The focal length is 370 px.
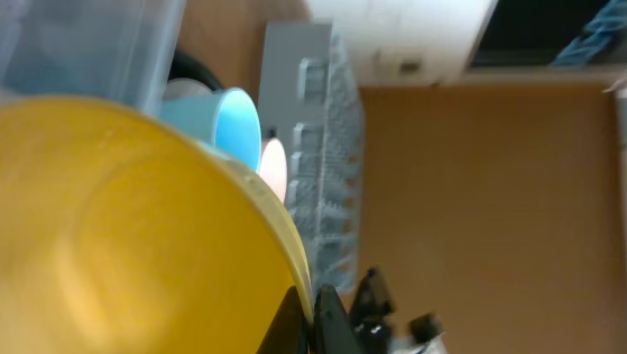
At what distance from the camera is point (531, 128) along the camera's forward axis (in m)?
1.097

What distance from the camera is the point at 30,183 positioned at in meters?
0.116

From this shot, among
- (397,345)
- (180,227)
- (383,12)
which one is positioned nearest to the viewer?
(180,227)

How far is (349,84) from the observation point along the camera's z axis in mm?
767

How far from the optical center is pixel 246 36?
489 millimetres

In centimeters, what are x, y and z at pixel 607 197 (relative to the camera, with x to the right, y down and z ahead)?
(85.1, 5.8, 104.0)

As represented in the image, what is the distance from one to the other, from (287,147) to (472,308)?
81.6cm

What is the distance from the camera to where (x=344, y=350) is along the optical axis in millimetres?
62

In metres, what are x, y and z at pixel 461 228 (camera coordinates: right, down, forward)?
(0.435, 0.151, 1.065)

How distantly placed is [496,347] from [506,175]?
1.602 ft

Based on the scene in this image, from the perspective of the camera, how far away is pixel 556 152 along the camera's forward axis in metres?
1.076

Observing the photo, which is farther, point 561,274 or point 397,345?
point 561,274

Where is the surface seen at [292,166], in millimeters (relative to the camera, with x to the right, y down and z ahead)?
(-30, -14, 515)

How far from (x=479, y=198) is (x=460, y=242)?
143mm

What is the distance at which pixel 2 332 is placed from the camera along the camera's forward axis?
0.385 ft

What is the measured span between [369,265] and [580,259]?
1.949ft

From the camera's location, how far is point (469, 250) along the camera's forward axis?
1.053 meters

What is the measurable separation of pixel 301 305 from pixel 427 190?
1.071m

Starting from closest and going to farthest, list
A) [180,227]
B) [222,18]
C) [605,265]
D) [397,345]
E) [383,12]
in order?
[180,227]
[222,18]
[397,345]
[383,12]
[605,265]

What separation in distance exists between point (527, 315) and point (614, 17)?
776 mm

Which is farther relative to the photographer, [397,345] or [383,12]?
[383,12]

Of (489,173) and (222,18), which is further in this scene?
(489,173)

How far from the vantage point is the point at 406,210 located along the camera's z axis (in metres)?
1.087
